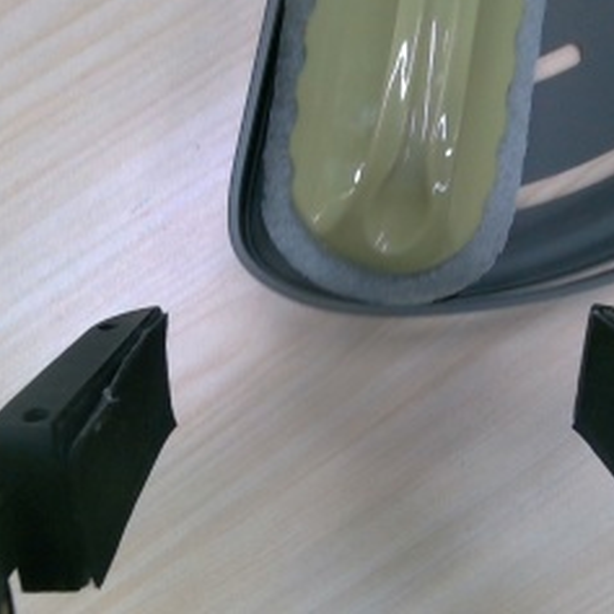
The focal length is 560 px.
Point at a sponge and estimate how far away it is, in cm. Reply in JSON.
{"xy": [389, 208], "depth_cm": 15.6}
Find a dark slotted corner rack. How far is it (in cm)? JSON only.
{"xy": [591, 237], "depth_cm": 20.0}
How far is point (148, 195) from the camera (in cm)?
19.3
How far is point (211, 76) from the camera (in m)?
0.191
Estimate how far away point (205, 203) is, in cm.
19.4
